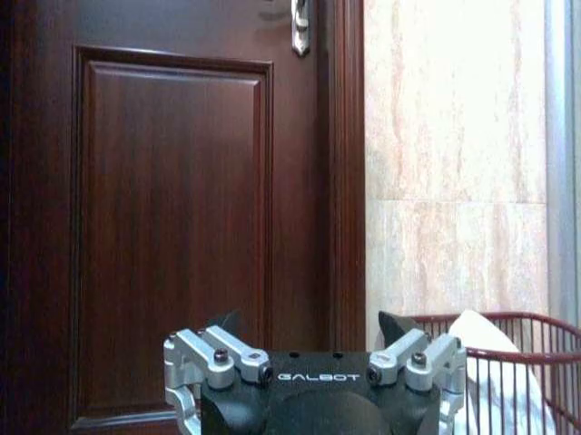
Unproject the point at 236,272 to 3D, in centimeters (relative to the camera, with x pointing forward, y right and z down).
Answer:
(67.9, -14.2, 9.3)

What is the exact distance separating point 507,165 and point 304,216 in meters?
0.498

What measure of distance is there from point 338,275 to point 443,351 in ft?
1.566

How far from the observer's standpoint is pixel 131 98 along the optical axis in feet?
2.119

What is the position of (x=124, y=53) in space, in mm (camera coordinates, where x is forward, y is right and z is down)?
(645, -386, -279)

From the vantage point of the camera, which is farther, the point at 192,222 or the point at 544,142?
the point at 544,142

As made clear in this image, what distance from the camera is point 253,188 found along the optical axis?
2.265 ft

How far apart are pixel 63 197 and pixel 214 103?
1.167ft

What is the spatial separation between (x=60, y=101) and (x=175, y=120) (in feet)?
0.774

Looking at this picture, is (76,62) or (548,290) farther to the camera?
(548,290)

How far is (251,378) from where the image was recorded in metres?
0.125

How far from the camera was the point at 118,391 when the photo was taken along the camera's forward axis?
62.8 cm

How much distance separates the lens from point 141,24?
653mm

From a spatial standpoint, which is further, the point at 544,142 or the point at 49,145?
the point at 544,142

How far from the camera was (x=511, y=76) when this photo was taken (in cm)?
71.4

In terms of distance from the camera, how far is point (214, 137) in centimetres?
67.8

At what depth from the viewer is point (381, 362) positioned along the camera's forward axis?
4.84 inches

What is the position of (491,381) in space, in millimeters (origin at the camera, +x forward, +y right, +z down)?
(454, 303, 191)

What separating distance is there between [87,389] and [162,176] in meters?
0.378

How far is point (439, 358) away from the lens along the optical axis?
5.15 inches

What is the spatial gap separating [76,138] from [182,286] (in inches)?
13.00
